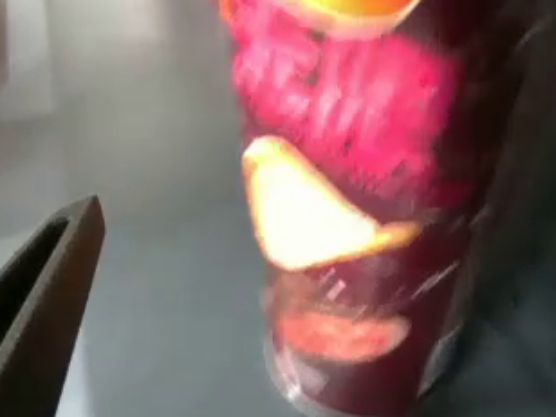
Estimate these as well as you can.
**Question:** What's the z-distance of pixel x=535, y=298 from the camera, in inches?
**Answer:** ~8.1 inches

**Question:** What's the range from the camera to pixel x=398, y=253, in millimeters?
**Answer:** ~136 millimeters

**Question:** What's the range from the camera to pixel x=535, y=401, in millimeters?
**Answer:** ~208 millimeters

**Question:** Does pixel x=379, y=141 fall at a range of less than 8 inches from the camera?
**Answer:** yes

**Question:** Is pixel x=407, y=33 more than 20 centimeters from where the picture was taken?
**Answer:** no

